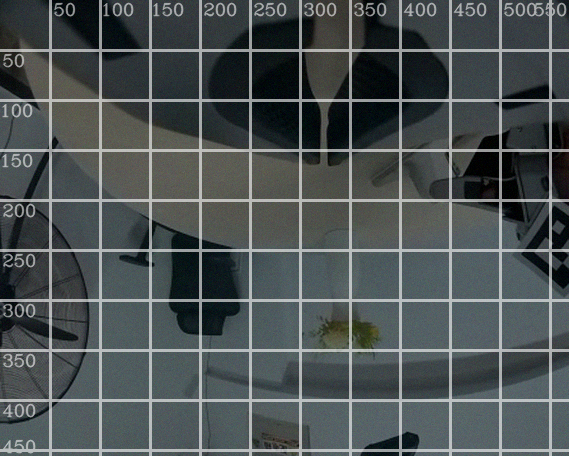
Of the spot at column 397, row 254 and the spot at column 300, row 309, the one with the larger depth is the spot at column 300, row 309.
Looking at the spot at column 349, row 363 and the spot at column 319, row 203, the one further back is the spot at column 349, row 363.
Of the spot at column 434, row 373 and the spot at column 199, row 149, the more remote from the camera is the spot at column 434, row 373.
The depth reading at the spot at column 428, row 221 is 42.8 cm.
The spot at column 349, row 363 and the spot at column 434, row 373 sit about 52.5 cm from each other.
